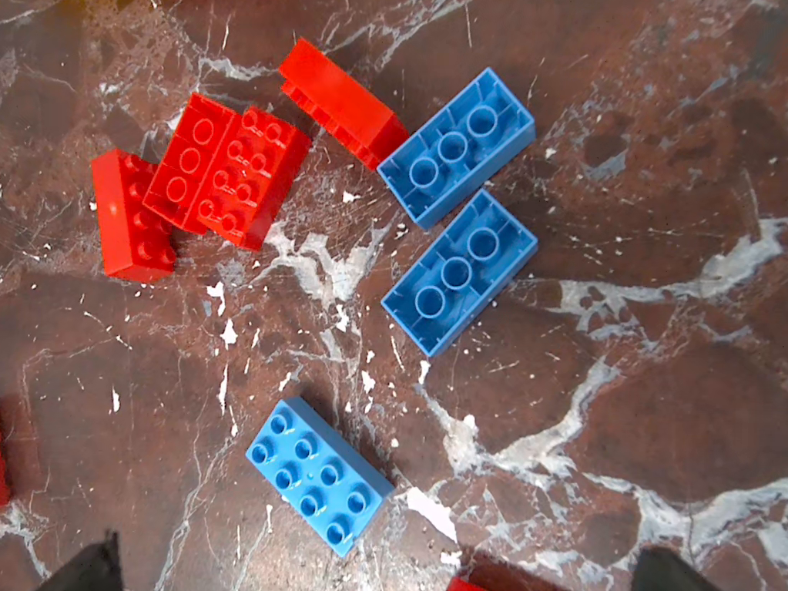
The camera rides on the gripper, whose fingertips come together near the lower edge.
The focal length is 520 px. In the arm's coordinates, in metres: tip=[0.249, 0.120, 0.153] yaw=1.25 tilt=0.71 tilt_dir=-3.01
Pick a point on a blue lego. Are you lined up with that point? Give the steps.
Blue lego: pixel (482, 247)
Spot straight below the gripper: (486, 448)
Gap right in the picture ≈ 0.003 m
Gap up in the picture ≈ 0.081 m
Picture right, in the arm's axes = (cos(yaw), sin(yaw)) = (cos(1.25), sin(1.25)) = (0.315, 0.949)
Picture up, in the arm's axes = (-sin(yaw), cos(yaw)) = (-0.949, 0.315)
Move = gap right × picture right + gap up × picture up = 0.003 × (0.315, 0.949) + 0.081 × (-0.949, 0.315) = (-0.076, 0.028) m
New position = tip + move = (0.249, 0.120) + (-0.076, 0.028) = (0.173, 0.148) m
Length of the move = √((-0.076)² + 0.028²) = 0.081 m
Lined up (within 0.02 m)? 0.081 ≥ 0.02, so no
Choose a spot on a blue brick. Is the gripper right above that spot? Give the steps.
Blue brick: pixel (482, 129)
Spot straight below the gripper: (486, 448)
Gap right in the picture ≈ 0.003 m
Gap up in the picture ≈ 0.133 m
Picture right, in the arm's axes = (cos(yaw), sin(yaw)) = (cos(1.25), sin(1.25)) = (0.315, 0.949)
Picture up, in the arm's axes = (-sin(yaw), cos(yaw)) = (-0.949, 0.315)
Move = gap right × picture right + gap up × picture up = 0.003 × (0.315, 0.949) + 0.133 × (-0.949, 0.315) = (-0.125, 0.045) m
New position = tip + move = (0.249, 0.120) + (-0.125, 0.045) = (0.124, 0.165) m
Length of the move = √((-0.125)² + 0.045²) = 0.133 m
Lined up (within 0.02 m)? 0.133 ≥ 0.02, so no
